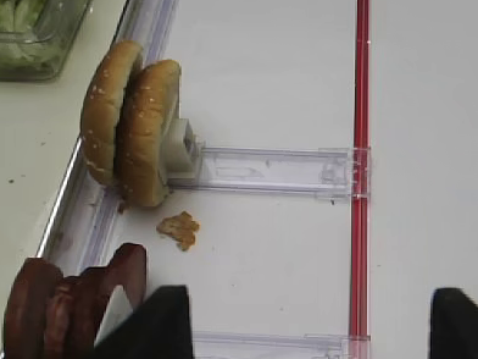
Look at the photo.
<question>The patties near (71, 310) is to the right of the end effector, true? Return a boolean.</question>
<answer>False</answer>
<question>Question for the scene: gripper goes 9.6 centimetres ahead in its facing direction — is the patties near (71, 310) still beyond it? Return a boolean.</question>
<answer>True</answer>
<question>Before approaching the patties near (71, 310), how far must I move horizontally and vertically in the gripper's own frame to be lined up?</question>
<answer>11.5 centimetres left, 9.6 centimetres down</answer>
